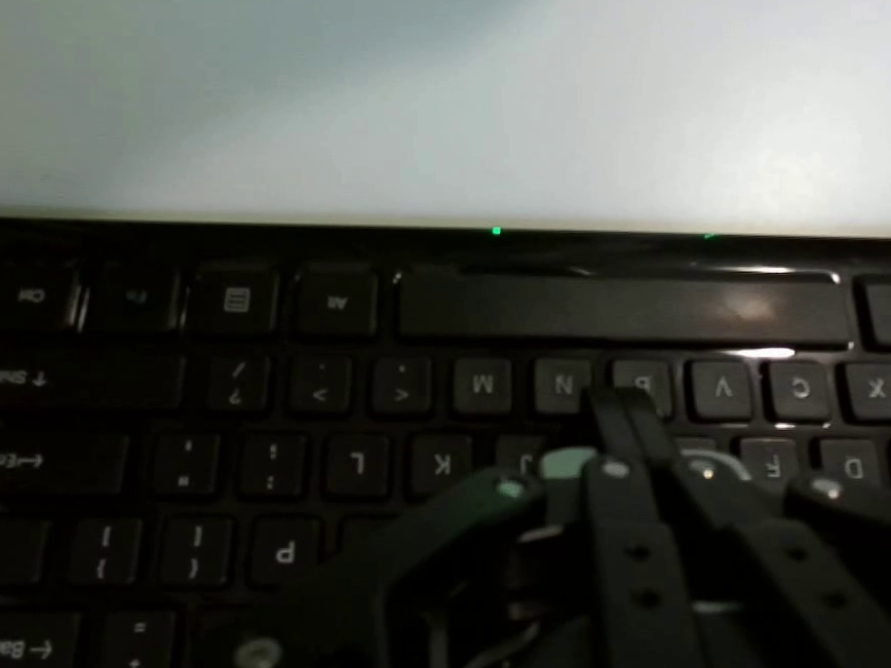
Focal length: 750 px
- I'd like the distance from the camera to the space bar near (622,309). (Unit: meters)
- Its depth is about 0.185 m.
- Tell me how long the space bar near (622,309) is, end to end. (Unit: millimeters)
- It's 111 mm long.
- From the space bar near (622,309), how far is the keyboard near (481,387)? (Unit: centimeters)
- Best guess: 4.0 cm.
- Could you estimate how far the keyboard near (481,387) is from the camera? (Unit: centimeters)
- The camera is 17.7 cm from the keyboard near (481,387).
